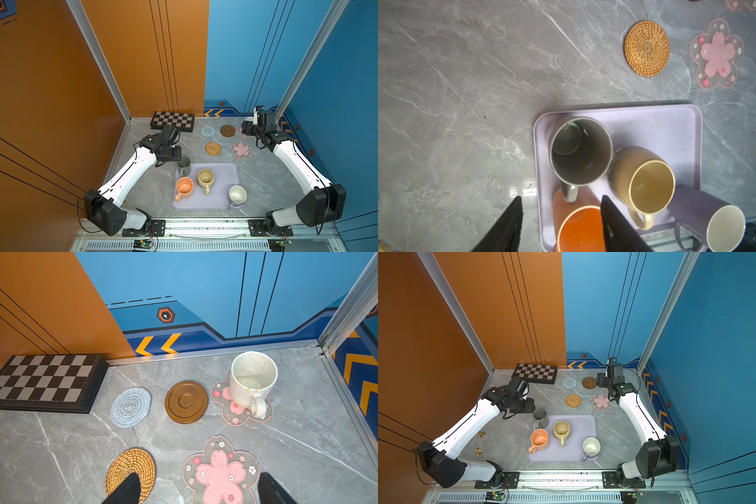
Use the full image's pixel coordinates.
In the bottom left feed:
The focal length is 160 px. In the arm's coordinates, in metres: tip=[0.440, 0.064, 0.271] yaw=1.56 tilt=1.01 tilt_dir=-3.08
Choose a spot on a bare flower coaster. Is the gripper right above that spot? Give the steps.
Bare flower coaster: at (220, 480)
Where the gripper would land: (214, 489)
Gap right in the image ≈ 0.012 m
Gap up in the image ≈ 0.015 m
Image right, in the arm's axes = (cos(yaw), sin(yaw)) = (cos(1.56), sin(1.56)) = (0.011, 1.000)
Image up, in the arm's axes = (-sin(yaw), cos(yaw)) = (-1.000, 0.011)
Move = gap right × image right + gap up × image up = 0.012 × (0.011, 1.000) + 0.015 × (-1.000, 0.011) = (-0.015, 0.012) m
Goal = tip + move = (0.440, 0.064) + (-0.015, 0.012) = (0.425, 0.076) m
Length of the move = √((-0.015)² + 0.012²) = 0.019 m
Lined up (within 0.02 m)? 0.019 < 0.02, so yes
